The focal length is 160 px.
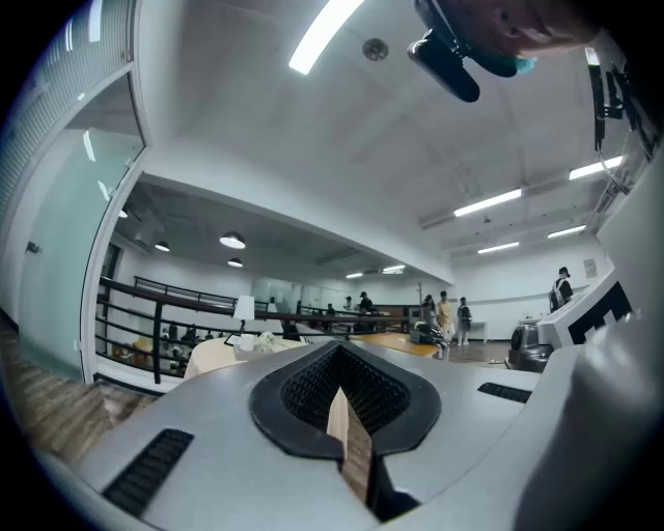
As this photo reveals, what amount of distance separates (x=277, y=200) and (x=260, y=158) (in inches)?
28.31

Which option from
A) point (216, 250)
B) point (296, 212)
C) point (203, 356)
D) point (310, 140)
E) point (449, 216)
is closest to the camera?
point (203, 356)

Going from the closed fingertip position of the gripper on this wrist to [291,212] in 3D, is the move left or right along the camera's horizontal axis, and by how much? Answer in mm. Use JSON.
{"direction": "left", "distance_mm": 550}

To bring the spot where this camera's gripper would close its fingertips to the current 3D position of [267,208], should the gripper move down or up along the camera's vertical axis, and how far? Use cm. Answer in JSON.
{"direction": "up", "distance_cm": 70.4}

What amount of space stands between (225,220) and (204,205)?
2.402 ft

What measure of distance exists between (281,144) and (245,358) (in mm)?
2709

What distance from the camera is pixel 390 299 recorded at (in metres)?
5.983

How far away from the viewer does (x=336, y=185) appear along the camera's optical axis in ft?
8.109

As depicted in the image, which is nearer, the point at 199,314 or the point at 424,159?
the point at 424,159

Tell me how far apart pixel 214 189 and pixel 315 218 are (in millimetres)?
1285

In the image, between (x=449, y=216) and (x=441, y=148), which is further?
(x=449, y=216)

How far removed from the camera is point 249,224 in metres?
4.092

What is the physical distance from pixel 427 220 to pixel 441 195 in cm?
89.7

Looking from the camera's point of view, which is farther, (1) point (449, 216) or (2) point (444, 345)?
(1) point (449, 216)

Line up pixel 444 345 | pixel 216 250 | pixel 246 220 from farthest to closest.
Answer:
pixel 216 250, pixel 246 220, pixel 444 345

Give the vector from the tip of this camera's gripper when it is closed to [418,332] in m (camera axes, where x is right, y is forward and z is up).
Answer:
(0.983, 1.523, -0.750)

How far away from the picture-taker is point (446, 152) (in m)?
2.027

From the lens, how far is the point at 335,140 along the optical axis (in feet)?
7.318

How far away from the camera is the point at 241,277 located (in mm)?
5373

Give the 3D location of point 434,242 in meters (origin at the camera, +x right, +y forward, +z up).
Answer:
(3.143, 4.435, 0.697)

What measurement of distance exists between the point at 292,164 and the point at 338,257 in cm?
411.0

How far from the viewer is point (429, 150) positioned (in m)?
2.108

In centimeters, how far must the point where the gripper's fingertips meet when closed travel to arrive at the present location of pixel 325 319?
194.7

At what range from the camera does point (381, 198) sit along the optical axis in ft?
10.345

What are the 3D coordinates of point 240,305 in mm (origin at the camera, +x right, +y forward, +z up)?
(-694, 1039, -305)

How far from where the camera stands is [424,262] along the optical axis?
373.6cm

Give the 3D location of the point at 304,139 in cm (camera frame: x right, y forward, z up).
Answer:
(-49.5, 218.9, 208.4)
